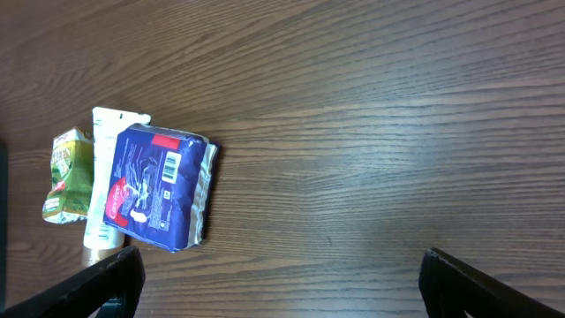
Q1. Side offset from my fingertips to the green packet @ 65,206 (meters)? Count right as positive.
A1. -0.289

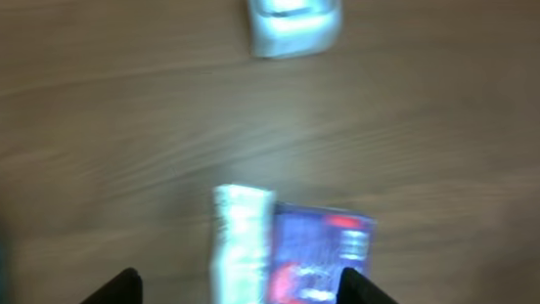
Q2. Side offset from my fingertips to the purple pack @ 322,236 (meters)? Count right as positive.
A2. 0.108

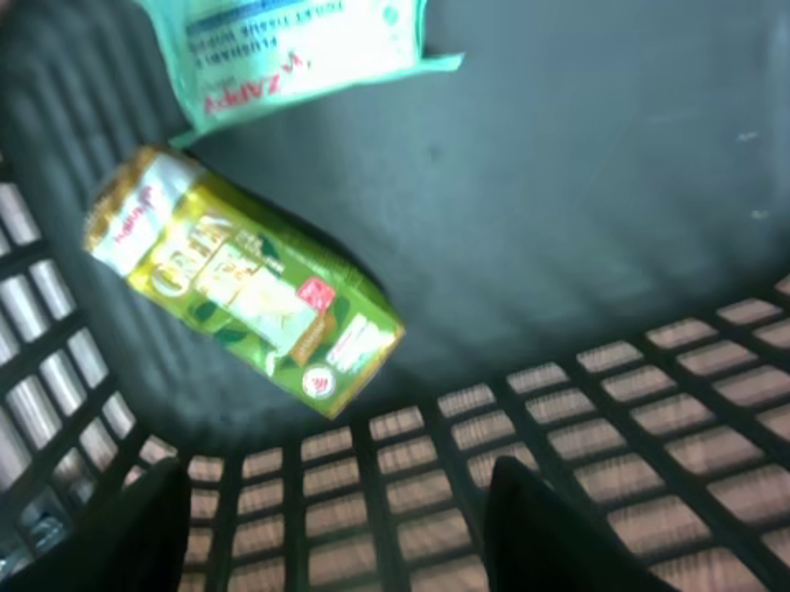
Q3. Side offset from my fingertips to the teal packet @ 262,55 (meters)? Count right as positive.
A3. -0.025

